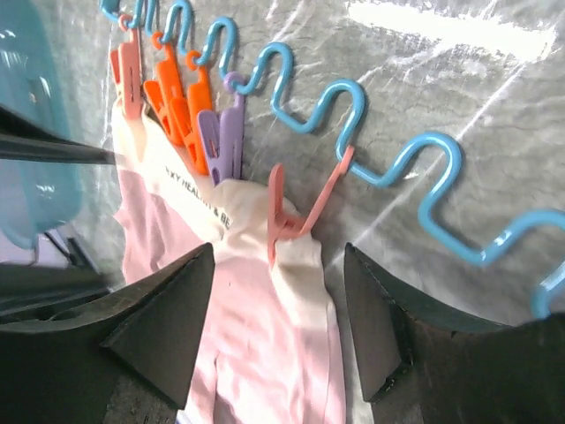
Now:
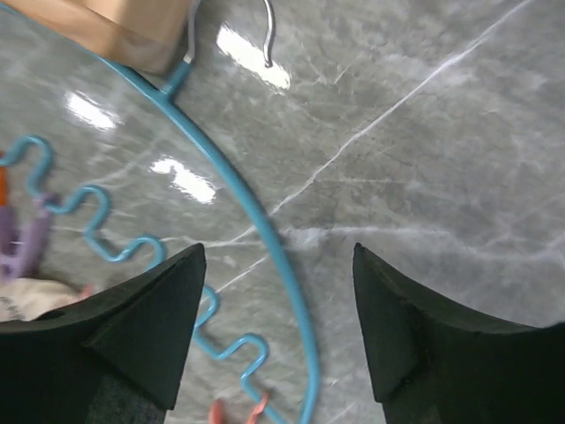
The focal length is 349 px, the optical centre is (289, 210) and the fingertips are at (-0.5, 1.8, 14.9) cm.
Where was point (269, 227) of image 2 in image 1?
out of view
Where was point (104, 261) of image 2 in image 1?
[300, 143]
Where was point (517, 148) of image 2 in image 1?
out of view
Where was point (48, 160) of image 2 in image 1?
[233, 39]
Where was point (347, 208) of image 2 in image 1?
out of view
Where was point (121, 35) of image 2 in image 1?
out of view
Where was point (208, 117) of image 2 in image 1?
out of view
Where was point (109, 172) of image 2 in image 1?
[288, 16]
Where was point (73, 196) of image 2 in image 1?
[256, 68]
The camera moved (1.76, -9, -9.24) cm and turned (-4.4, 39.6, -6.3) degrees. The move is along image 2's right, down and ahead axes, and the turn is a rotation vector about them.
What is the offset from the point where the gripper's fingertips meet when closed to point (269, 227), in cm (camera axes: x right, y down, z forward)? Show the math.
Match in image 1: out of view, so can't triangulate
Depth ~ 21.5 cm
Right of the camera = (x - centre x) * depth / focal length = (269 - 289) * 21.5 / 349 = -1.2 cm
Down from the camera = (y - centre y) * depth / focal length = (227 - 210) * 21.5 / 349 = 1.0 cm
From the fingertips = (right, down, depth) - fingertips = (-1.2, 1.0, 21.5) - (-0.5, 1.8, 14.9) = (-0.7, -0.8, 6.6) cm
Between the fingers? no
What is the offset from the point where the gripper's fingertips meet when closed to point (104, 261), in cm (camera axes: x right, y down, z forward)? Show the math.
Match in image 1: (300, 143)
Lens distortion: small
With the camera's turn undone = (300, 143) rotated by (4.4, -39.6, 6.3) degrees = (29, 78)
Parallax in y = 78 - 261 = -183 px
Pixels from centre = 78 - 210 = -132 px
Depth = (focal length * move down - pixels from centre * move ahead) / parallax = (349 * (-9) - (-132) * (-9.24)) / (-183) = (-3141 - 1219.68) / (-183) = -4360.68 / (-183) = 23.8 cm
Right of the camera = (x - centre x) * depth / focal length = (104 - 289) * 23.8 / 349 = -12.6 cm
Down from the camera = (y - centre y) * depth / focal length = (261 - 210) * 23.8 / 349 = 3.5 cm
From the fingertips = (right, down, depth) - fingertips = (-12.6, 3.5, 23.8) - (-0.5, 1.8, 14.9) = (-12.1, 1.7, 8.9) cm
Between the fingers? no
